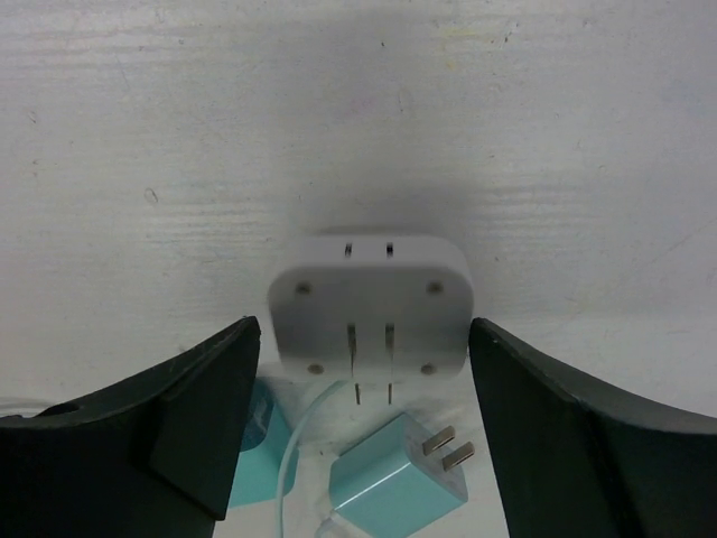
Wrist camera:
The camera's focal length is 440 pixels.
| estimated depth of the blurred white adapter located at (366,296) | 13 cm |
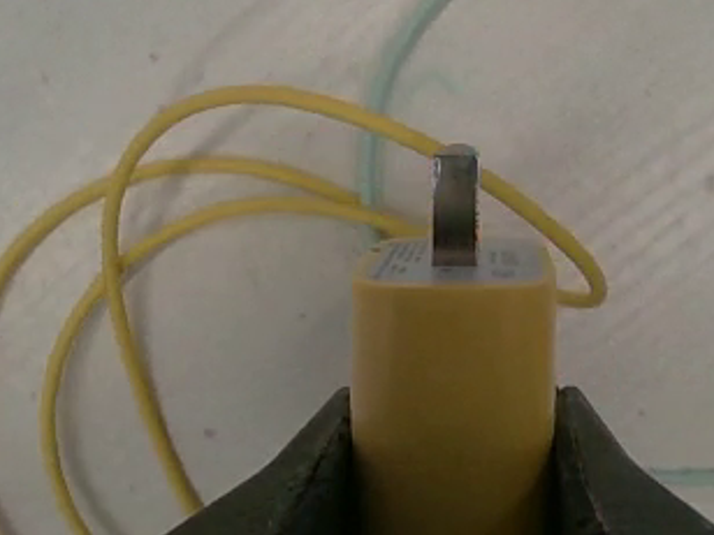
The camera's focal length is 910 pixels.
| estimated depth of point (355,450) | 12 cm |
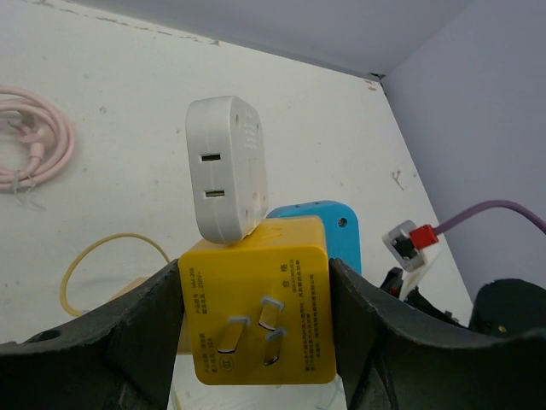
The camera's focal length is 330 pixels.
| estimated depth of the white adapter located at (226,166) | 11 cm |
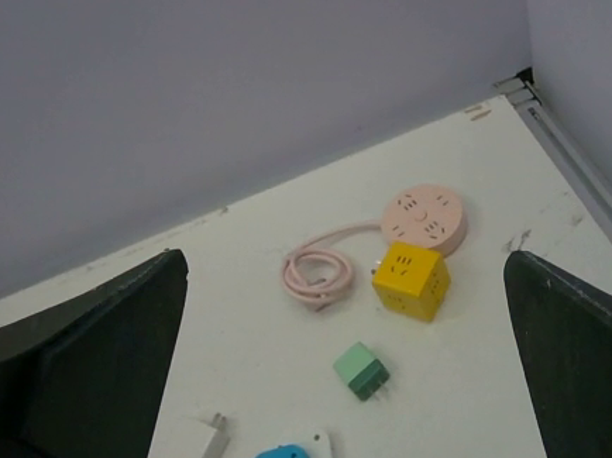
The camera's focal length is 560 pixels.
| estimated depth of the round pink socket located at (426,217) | 66 cm |
